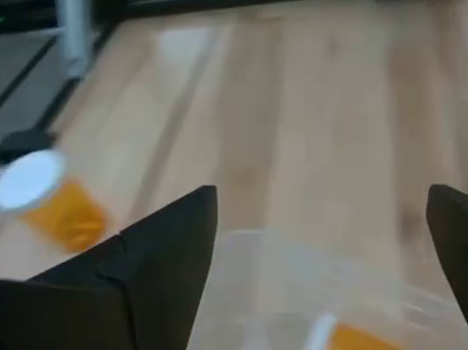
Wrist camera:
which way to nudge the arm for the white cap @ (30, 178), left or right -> Left
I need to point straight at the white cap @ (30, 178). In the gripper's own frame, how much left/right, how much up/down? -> Left 16.9 cm, down 5.7 cm
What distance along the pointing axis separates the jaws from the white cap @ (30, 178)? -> 12.5 cm
